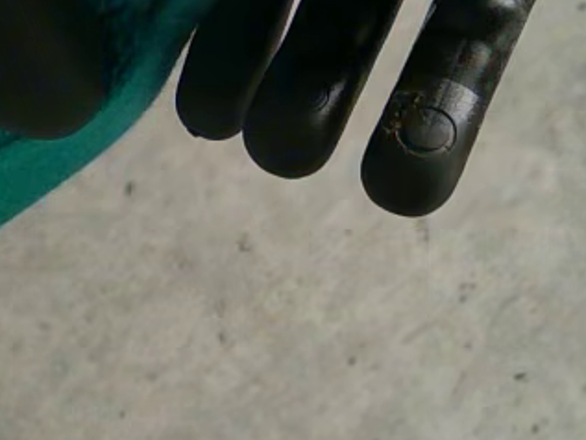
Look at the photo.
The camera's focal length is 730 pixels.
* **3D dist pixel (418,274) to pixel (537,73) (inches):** 9
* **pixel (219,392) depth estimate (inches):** 24
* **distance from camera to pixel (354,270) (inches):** 26
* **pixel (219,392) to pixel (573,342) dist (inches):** 14
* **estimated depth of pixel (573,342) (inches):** 30
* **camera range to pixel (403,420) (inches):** 26
